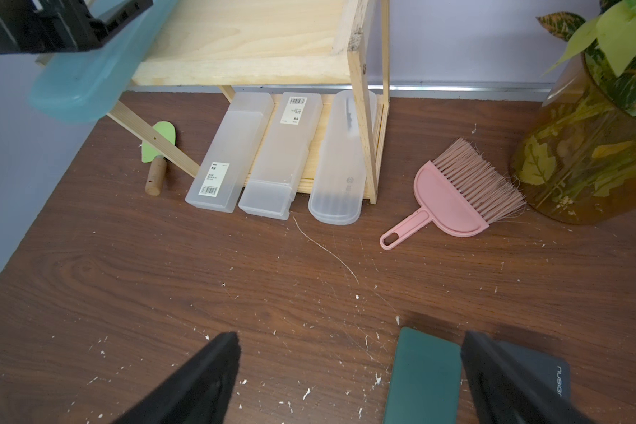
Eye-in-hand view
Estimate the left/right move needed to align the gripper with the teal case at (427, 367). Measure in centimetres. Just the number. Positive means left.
-9.3
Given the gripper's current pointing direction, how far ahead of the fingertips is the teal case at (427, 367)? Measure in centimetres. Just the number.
10.4
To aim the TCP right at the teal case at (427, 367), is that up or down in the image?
down
